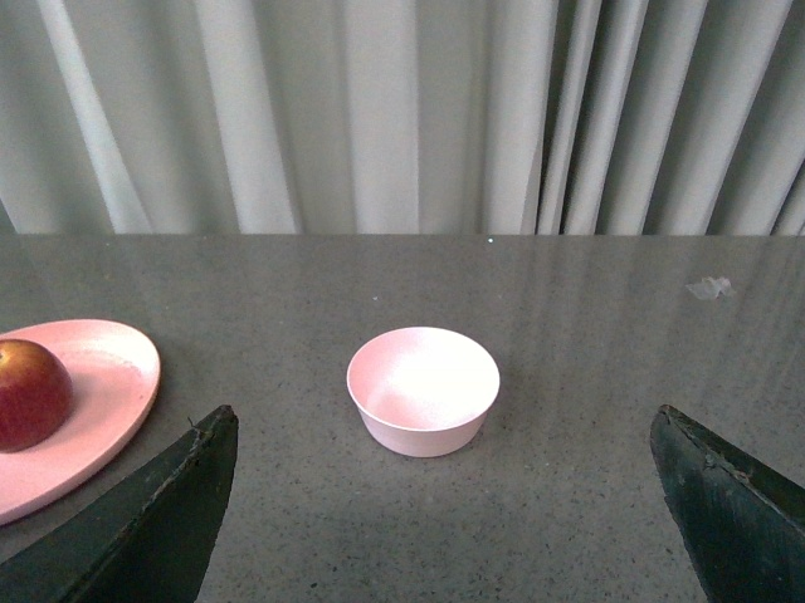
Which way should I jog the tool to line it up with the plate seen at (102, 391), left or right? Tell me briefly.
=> My answer: left.
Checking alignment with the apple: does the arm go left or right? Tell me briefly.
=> Looks like left.
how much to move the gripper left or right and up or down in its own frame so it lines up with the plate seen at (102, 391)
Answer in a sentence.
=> The gripper should go 275 mm to the left and 215 mm down.
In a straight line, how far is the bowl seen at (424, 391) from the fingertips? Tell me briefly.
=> Around 351 mm, I'd say.
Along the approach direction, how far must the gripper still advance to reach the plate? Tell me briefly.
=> About 266 mm, forward only.
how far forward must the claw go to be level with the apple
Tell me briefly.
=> Looks like 212 mm.
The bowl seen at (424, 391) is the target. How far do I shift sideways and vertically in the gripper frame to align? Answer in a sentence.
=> To line the gripper up with the bowl seen at (424, 391) in its own frame, it should move 10 mm to the right and 219 mm down.
